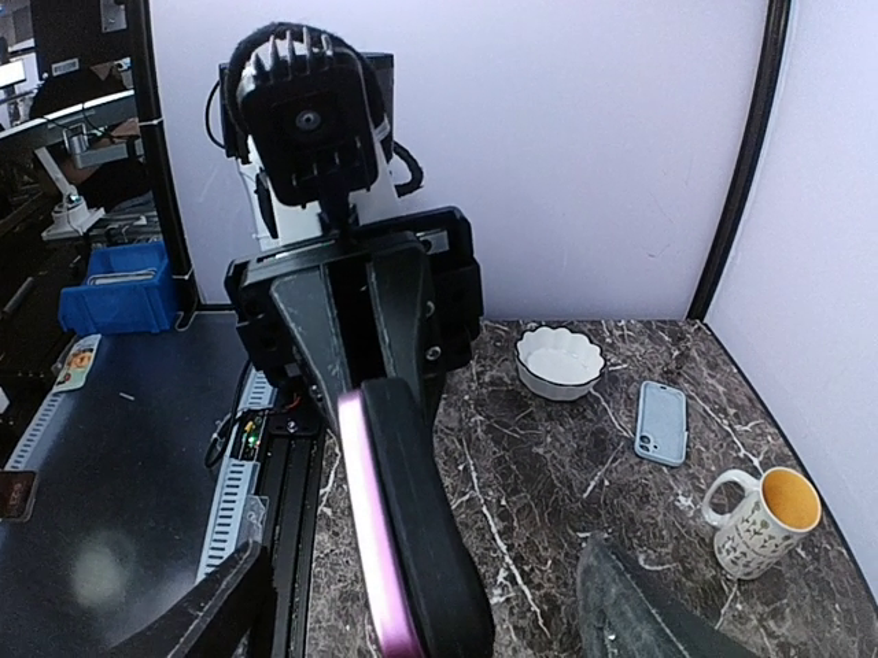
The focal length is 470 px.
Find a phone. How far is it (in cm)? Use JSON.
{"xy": [663, 437], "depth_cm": 60.2}
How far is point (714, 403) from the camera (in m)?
0.658
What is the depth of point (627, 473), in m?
0.559
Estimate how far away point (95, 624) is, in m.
0.350
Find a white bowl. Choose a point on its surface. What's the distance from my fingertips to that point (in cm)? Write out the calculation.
Where the fingertips would meet: pixel (428, 569), depth: about 9.4 cm
White bowl: pixel (559, 362), depth: about 70.6 cm
Forward = object depth - fingertip depth = 70.6 - 9.4 = 61.2 cm
Right of the fingertips: about 20.4 cm
Down from the fingertips: about -0.2 cm
Distance = sqrt(forward^2 + right^2 + down^2) = sqrt(61.2^2 + 20.4^2 + (-0.2)^2) = 64.5 cm
